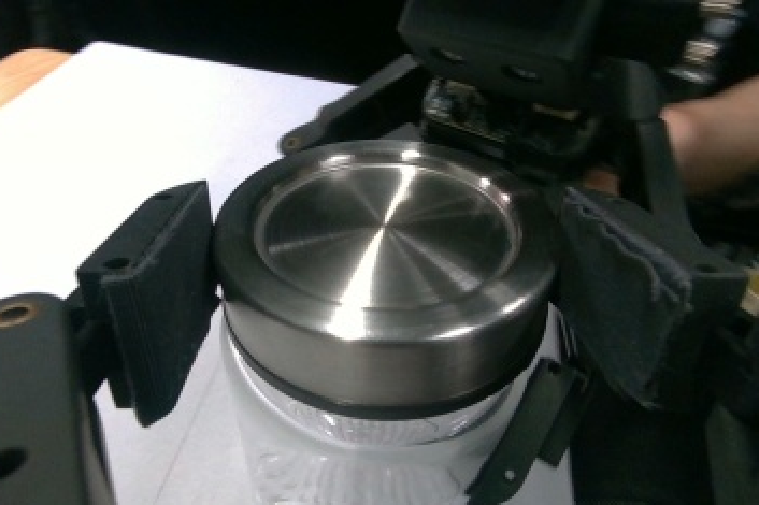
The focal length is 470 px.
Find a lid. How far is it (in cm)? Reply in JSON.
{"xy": [383, 252], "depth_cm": 9.4}
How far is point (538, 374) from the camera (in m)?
0.111
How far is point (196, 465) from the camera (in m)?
0.235
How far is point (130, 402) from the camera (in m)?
0.079
